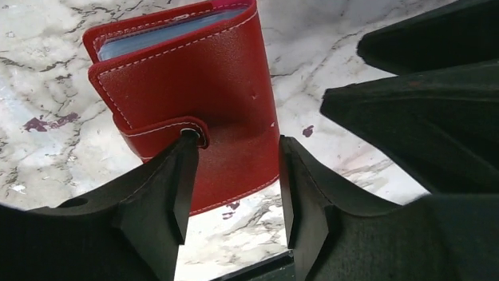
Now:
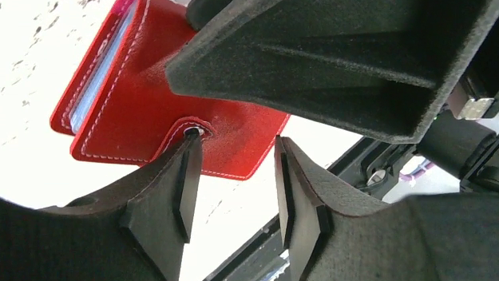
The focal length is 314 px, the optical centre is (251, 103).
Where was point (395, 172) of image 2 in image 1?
hidden
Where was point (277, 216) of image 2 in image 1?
hidden
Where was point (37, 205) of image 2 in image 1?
[127, 160]
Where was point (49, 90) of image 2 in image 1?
hidden
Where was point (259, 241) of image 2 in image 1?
[281, 262]
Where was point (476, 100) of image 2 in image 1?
out of view
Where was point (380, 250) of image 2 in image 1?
on the gripper
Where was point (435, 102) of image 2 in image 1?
out of view
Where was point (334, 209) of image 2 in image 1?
on the gripper
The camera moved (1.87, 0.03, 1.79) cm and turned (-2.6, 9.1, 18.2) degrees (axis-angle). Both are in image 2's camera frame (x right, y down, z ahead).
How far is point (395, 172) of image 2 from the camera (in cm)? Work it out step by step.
Same point in image 1: hidden, so can't triangulate
Estimated depth ≈ 38.2 cm
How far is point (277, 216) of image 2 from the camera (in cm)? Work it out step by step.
Same point in image 1: hidden, so can't triangulate
Estimated depth ≈ 28.9 cm
